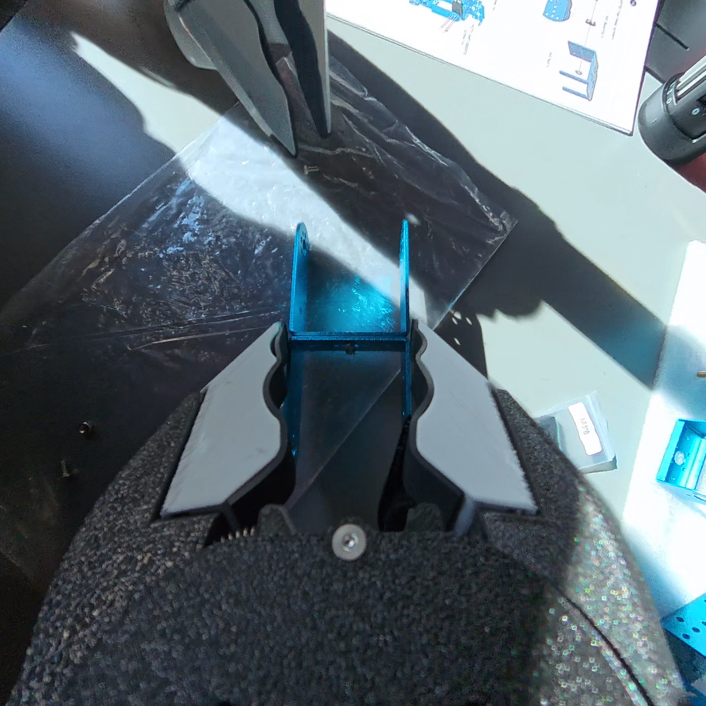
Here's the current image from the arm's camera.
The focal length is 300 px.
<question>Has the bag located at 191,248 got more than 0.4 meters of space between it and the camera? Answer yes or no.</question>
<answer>no</answer>
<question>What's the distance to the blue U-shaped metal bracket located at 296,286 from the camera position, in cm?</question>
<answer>14.5 centimeters</answer>
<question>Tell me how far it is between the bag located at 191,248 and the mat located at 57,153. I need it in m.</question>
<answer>0.086 meters</answer>
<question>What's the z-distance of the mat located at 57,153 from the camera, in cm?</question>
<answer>16.1 centimeters</answer>
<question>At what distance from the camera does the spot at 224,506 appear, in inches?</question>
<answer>2.4 inches</answer>
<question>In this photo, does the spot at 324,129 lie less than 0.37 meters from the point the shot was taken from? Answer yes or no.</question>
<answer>yes</answer>
